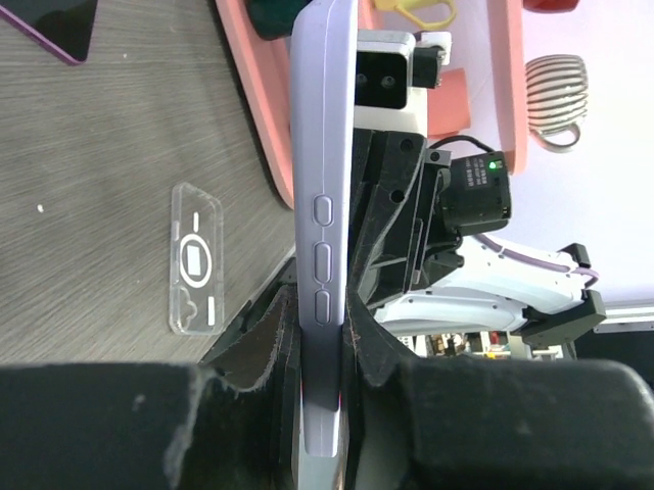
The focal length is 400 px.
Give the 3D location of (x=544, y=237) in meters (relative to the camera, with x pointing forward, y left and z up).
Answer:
(0.795, -0.431, 0.020)

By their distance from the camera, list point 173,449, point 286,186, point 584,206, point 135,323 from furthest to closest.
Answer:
point 584,206 → point 286,186 → point 135,323 → point 173,449

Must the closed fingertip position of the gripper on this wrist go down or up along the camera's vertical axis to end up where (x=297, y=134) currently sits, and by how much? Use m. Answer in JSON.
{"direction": "up", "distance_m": 0.041}

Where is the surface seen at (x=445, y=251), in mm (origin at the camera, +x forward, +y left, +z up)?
(374, -109, -4)

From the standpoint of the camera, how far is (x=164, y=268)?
370mm

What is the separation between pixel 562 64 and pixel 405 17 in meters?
0.211

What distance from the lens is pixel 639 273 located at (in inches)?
30.36

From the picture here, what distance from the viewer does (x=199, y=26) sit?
0.481 m

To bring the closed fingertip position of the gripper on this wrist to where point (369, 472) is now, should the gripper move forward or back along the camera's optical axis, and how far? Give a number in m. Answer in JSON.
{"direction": "back", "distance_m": 0.087}

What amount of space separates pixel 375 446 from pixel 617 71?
794mm

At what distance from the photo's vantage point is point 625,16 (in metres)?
0.590

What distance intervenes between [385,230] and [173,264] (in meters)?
0.243

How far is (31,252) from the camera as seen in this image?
0.256 m

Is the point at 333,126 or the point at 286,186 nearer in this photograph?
the point at 333,126

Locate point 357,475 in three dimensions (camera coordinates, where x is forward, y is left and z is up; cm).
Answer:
(7.4, -0.5, -4.3)

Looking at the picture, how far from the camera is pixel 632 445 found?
0.030 m

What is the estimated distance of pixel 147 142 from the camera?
1.216 ft

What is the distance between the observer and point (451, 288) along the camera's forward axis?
0.492 metres

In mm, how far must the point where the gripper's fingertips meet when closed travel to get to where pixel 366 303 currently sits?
84

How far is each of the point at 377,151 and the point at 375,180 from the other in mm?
18

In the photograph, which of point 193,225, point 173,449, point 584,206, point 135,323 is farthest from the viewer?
point 584,206

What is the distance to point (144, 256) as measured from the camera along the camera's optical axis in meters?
0.349

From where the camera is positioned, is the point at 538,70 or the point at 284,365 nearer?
the point at 284,365

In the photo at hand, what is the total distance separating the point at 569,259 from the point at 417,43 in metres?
0.337

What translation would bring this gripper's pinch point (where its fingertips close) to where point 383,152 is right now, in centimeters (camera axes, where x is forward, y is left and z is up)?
(10.0, -3.8, 7.7)
